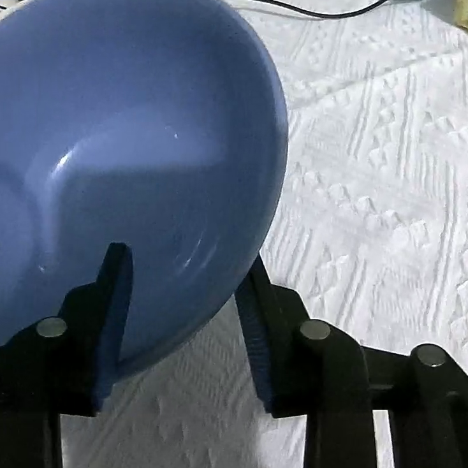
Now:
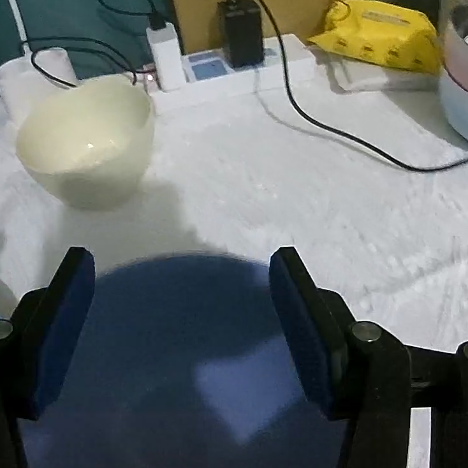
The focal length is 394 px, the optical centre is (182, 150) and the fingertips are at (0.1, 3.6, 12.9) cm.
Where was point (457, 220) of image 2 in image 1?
[372, 49]
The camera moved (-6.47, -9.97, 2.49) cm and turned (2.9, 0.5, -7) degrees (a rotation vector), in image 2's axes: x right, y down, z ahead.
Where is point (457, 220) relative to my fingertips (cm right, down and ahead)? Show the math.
Match in image 1: (372, 49)
Lens distortion: too large to triangulate
Estimated depth ~ 24.9 cm
Right of the camera ~ 21.5 cm
Down from the camera ~ 5.5 cm
Offset = (right, down, depth) - fingertips = (21.5, 5.5, 24.9) - (0.1, 3.6, 12.9) = (21.4, 1.9, 12.0) cm
Would closing now pinch that exact spot? no
